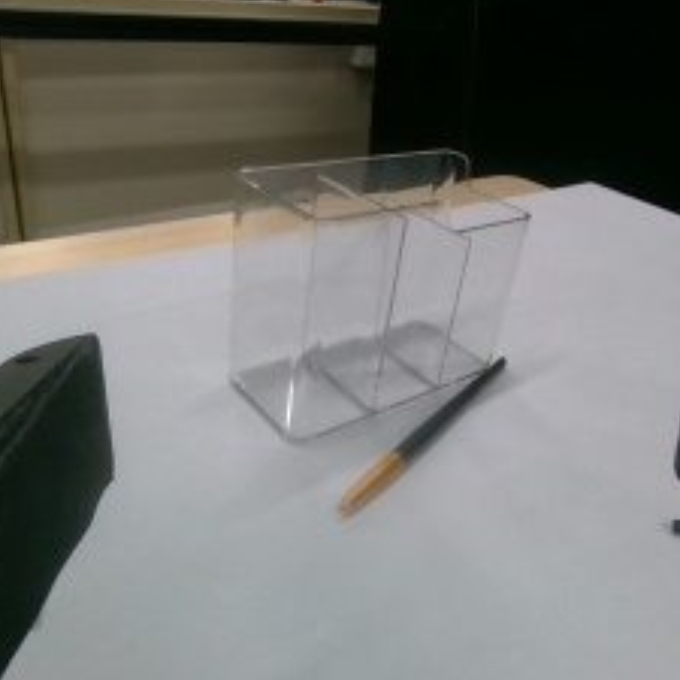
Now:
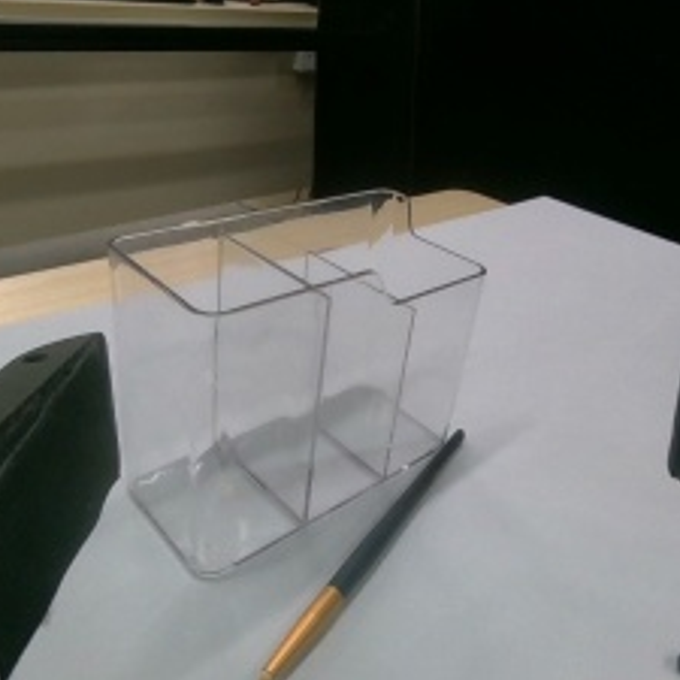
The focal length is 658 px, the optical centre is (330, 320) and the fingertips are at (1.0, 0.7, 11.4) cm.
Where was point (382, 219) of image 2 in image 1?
[446, 172]
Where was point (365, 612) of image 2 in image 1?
[420, 476]
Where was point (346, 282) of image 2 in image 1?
[417, 208]
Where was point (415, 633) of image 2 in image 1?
[461, 491]
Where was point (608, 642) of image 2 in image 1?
[616, 511]
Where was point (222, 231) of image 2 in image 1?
[317, 169]
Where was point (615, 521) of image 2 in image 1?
[631, 433]
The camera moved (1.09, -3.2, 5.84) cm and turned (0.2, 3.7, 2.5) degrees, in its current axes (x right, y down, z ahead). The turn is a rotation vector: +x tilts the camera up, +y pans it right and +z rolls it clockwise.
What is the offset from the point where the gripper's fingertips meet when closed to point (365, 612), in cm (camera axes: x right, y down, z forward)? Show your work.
In image 1: (420, 476)
Lens distortion: small
With the camera's turn undone = (420, 476) rotated by (-0.2, -3.7, -2.5) degrees = (384, 474)
Shift in y = 474 - 612 = -138 px
Pixels from centre = 474 - 320 = 154 px
Depth = (focal length × move down - pixels from centre × move ahead) / shift = (658 × (-3.2) - 154 × 5.84) / (-138) = (-2105.6 - 899.36) / (-138) = -3004.96 / (-138) = 21.8 cm
Right of the camera = (x - centre x) × depth / focal length = (365 - 330) × 21.8 / 658 = 1.2 cm
Down from the camera = (y - centre y) × depth / focal length = (612 - 320) × 21.8 / 658 = 9.7 cm
Offset = (right, down, depth) - fingertips = (1.2, 9.7, 21.8) - (1.0, 0.7, 11.4) = (0.2, 9.0, 10.4) cm
Between the fingers? no
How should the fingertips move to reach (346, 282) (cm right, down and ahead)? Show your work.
In image 1: (417, 208)
Lens distortion: small
With the camera's turn undone = (417, 208) rotated by (-0.2, -3.7, -2.5) degrees = (369, 208)
Shift in y = 208 - 282 = -74 px
Pixels from centre = 208 - 320 = -112 px
Depth = (focal length × move down - pixels from centre × move ahead) / shift = (658 × (-3.2) - (-112) × 5.84) / (-74) = (-2105.6 - (-654.08)) / (-74) = -1451.52 / (-74) = 19.6 cm
Right of the camera = (x - centre x) × depth / focal length = (346 - 330) × 19.6 / 658 = 0.5 cm
Down from the camera = (y - centre y) × depth / focal length = (282 - 320) × 19.6 / 658 = -1.1 cm
Offset = (right, down, depth) - fingertips = (0.5, -1.1, 19.6) - (1.0, 0.7, 11.4) = (-0.5, -1.8, 8.2) cm
Between the fingers? no
